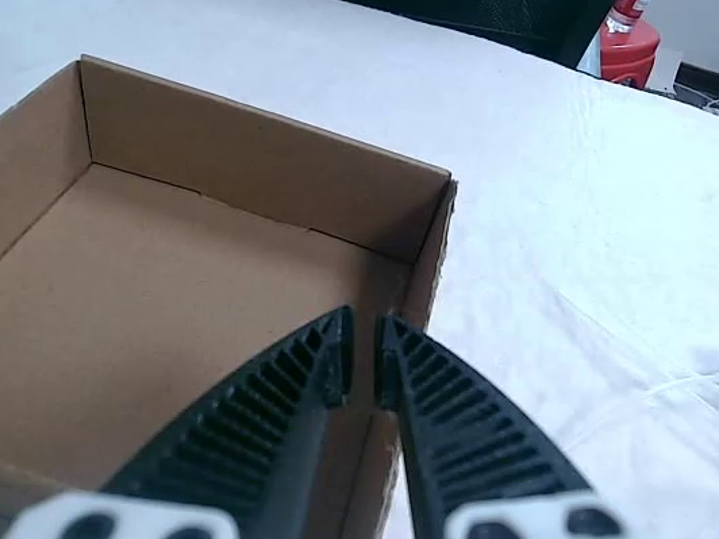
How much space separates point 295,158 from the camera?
263 millimetres

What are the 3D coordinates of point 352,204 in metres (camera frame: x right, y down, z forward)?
(-0.003, -0.029, 0.275)

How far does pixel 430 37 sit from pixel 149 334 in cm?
33.3

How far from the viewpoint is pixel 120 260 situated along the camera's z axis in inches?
10.43

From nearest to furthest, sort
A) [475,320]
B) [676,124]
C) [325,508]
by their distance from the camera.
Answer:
[325,508], [475,320], [676,124]

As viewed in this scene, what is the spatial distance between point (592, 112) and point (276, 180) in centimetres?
26.9

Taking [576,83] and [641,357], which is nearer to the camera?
[641,357]

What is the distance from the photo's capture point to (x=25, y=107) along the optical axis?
0.232 metres

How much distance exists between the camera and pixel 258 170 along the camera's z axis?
27.4 centimetres

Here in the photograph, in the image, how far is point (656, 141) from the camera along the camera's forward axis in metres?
0.420

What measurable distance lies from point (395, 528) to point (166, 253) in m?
0.147

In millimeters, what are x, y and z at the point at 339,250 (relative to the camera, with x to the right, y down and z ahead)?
(-9, -9, 289)

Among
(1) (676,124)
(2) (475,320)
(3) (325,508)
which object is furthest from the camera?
(1) (676,124)

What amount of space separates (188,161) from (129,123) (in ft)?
0.096

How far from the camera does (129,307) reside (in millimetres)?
251

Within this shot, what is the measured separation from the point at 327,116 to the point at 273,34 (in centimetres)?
10.4

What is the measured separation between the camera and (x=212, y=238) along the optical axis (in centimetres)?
28.1

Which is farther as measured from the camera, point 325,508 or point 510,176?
point 510,176

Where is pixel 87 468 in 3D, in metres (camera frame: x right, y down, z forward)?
(-0.090, 0.065, 0.209)

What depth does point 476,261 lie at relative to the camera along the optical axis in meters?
0.319

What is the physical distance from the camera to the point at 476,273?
31.3 cm

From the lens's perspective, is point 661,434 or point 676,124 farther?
point 676,124

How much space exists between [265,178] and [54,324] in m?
0.103
